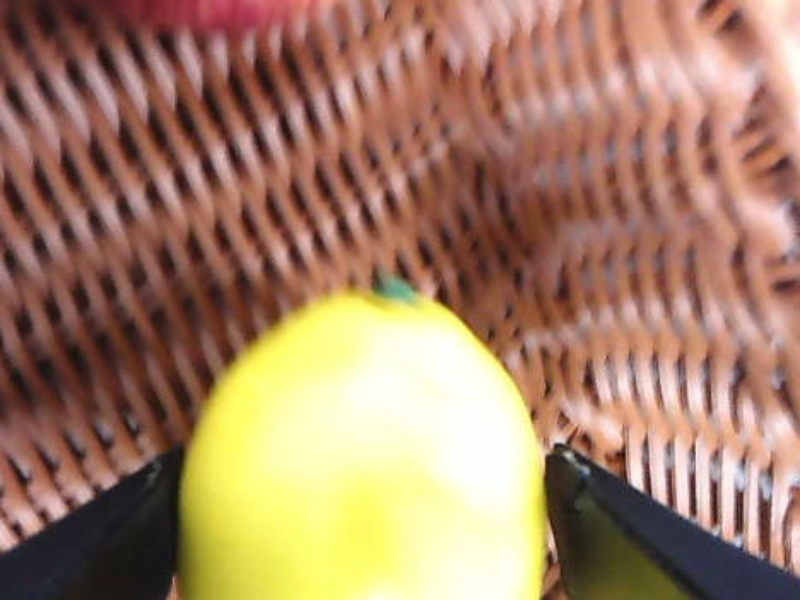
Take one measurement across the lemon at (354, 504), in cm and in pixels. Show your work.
Physical size ≈ 5.6 cm
Edges: (180, 504), (544, 504)
Size in the image = 544 − 180 = 364 px
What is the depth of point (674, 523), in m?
0.10
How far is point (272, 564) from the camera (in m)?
0.10
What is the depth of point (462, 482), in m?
0.11
